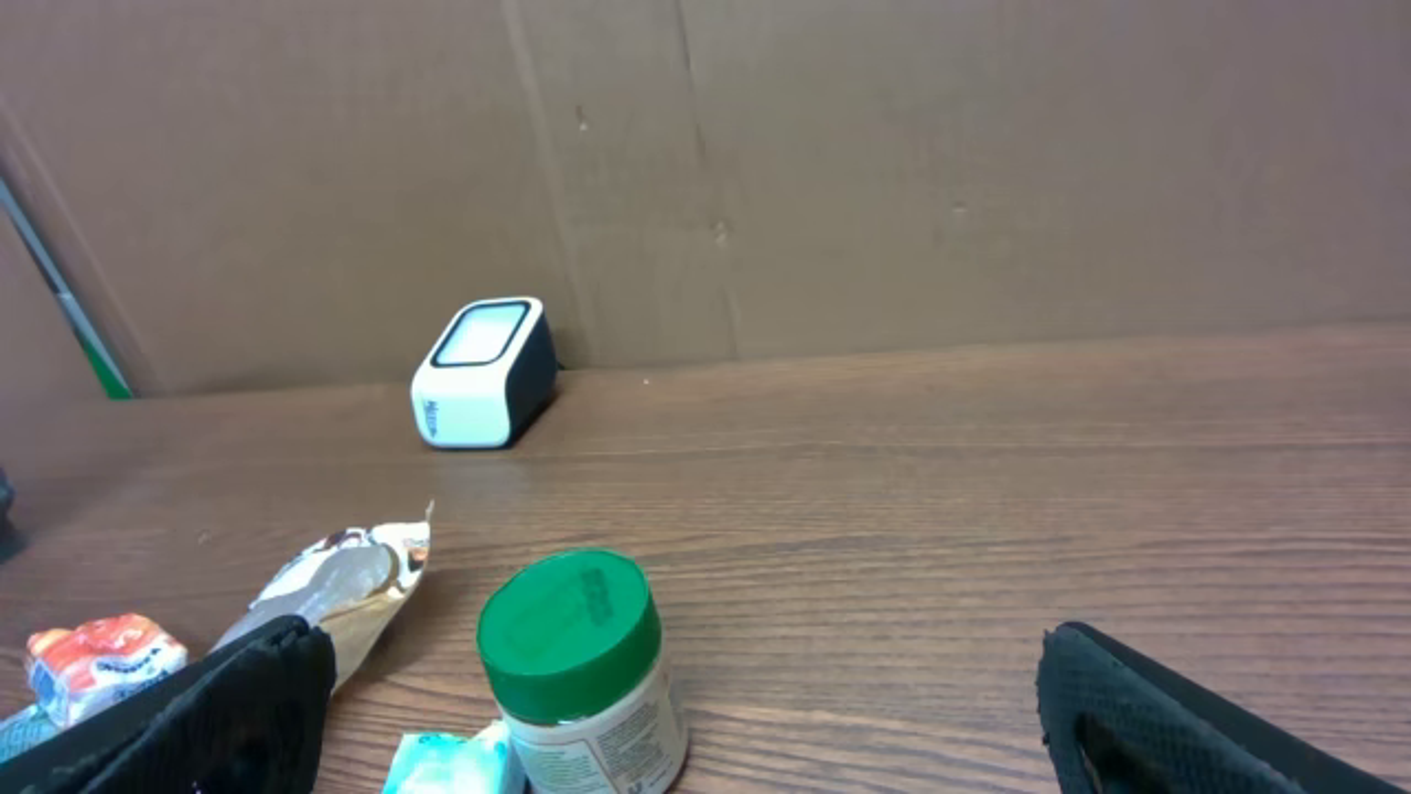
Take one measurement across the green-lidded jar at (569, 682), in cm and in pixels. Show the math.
Real size ≈ 6.0 cm
Endpoints: (498, 700), (665, 659)
Size in pixels = √((665 - 498)² + (700 - 659)²) = 172 px
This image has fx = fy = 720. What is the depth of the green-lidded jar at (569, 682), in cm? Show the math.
Depth = focal length · real size / size in pixels = 720 · 6.0 / 172 = 25.1 cm
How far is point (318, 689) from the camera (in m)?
0.090
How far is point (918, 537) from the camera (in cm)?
39.1
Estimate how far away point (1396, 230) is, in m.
0.488
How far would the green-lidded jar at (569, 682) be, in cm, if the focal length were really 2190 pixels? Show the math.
Depth = focal length · real size / size in pixels = 2190 · 6.0 / 172 = 76.4 cm
